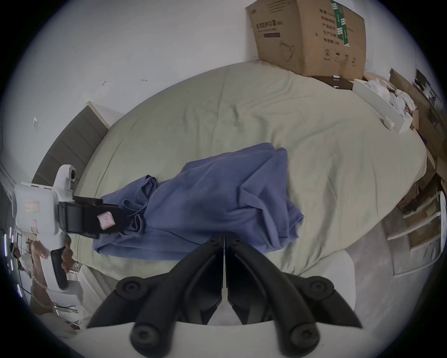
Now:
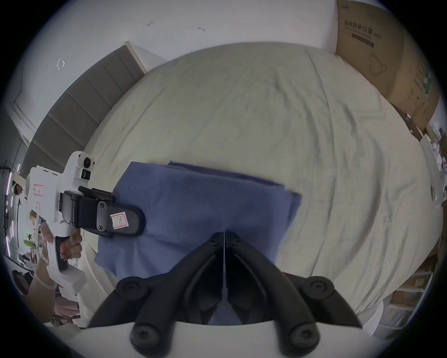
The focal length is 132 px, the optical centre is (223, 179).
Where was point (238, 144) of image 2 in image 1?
[154, 166]
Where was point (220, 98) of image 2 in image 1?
[150, 140]
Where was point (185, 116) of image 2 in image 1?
[131, 158]
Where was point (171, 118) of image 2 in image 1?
[124, 162]
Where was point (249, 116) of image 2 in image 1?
[162, 147]
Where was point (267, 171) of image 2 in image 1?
[166, 175]
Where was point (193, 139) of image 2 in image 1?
[134, 171]
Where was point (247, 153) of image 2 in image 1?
[158, 169]
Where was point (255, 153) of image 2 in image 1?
[162, 168]
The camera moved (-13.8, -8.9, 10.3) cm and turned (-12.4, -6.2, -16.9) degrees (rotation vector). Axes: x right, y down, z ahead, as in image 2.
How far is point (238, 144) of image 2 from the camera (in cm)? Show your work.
Match in image 1: (154, 166)
Lens distortion: too large to triangulate
Depth ≈ 19.9 cm
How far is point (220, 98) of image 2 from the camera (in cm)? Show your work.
Match in image 1: (150, 140)
Lens distortion: too large to triangulate
Depth ≈ 26.0 cm
